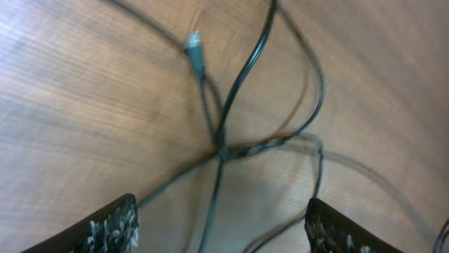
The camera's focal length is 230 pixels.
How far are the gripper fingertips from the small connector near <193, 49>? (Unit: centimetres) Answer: 10.9 centimetres.
